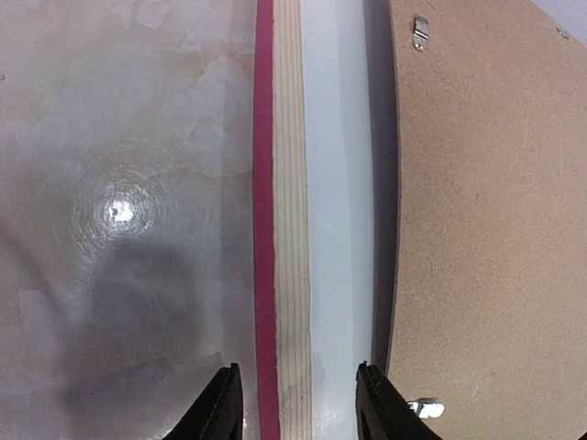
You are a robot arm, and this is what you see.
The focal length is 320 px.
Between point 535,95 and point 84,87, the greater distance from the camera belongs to point 535,95.
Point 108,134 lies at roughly 105 mm from the camera.
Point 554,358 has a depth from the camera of 167 mm.
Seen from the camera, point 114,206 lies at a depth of 105 mm.
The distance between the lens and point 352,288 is 148 mm.
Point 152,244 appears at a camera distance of 110 mm.
